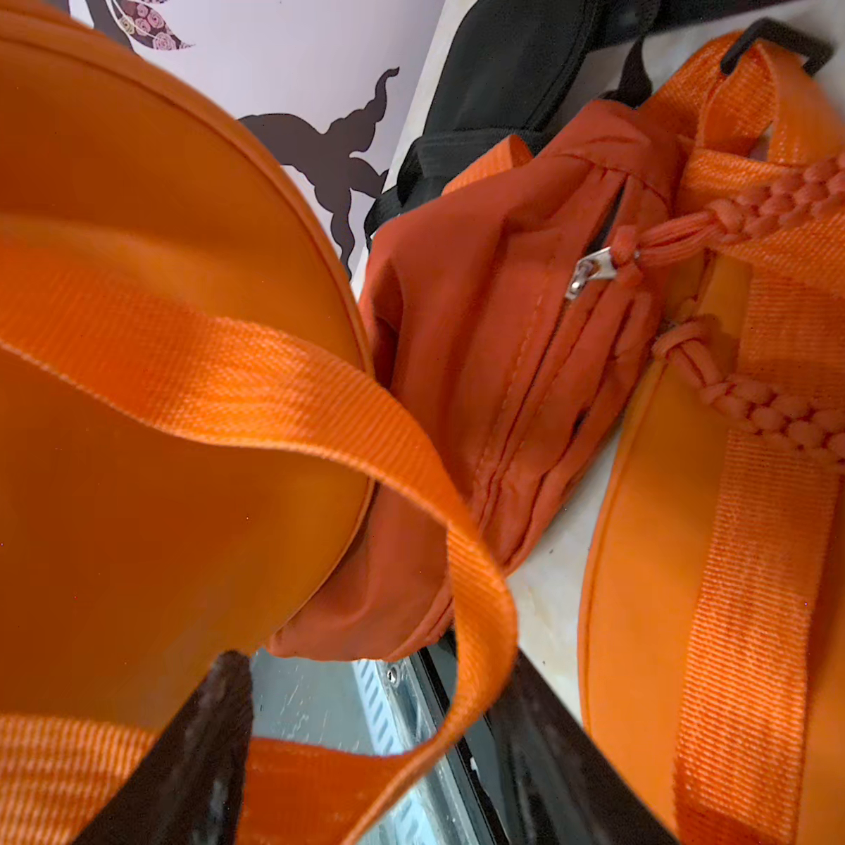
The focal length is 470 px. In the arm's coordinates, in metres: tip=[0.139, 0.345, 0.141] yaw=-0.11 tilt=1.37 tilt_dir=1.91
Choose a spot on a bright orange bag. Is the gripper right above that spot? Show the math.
Bright orange bag: pixel (821, 631)
Where the gripper would land: (719, 707)
Gap right in the image ≈ 0.029 m
Gap up in the image ≈ 0.014 m
Image right, in the arm's axes = (cos(yaw), sin(yaw)) = (cos(-0.11), sin(-0.11)) = (0.994, -0.110)
Image up, in the arm's axes = (-sin(yaw), cos(yaw)) = (0.110, 0.994)
Move = gap right · image right + gap up · image up = 0.029 · (0.994, -0.110) + 0.014 · (0.110, 0.994) = (0.030, 0.011) m
Goal = tip + move = (0.139, 0.345) + (0.030, 0.011) = (0.169, 0.356) m
Length of the move = √(0.030² + 0.011²) = 0.032 m
Lined up (within 0.02 m)? 0.032 ≥ 0.02, so no
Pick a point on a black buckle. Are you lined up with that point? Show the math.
Black buckle: pixel (817, 51)
Where the gripper would land: (719, 707)
Gap right in the image ≈ 0.102 m
Gap up in the image ≈ 0.168 m
Image right, in the arm's axes = (cos(yaw), sin(yaw)) = (cos(-0.11), sin(-0.11)) = (0.994, -0.110)
Image up, in the arm's axes = (-sin(yaw), cos(yaw)) = (0.110, 0.994)
Move = gap right · image right + gap up · image up = 0.102 · (0.994, -0.110) + 0.168 · (0.110, 0.994) = (0.120, 0.156) m
Goal = tip + move = (0.139, 0.345) + (0.120, 0.156) = (0.259, 0.501) m
Length of the move = √(0.120² + 0.156²) = 0.197 m
Lined up (within 0.02 m)? 0.197 ≥ 0.02, so no
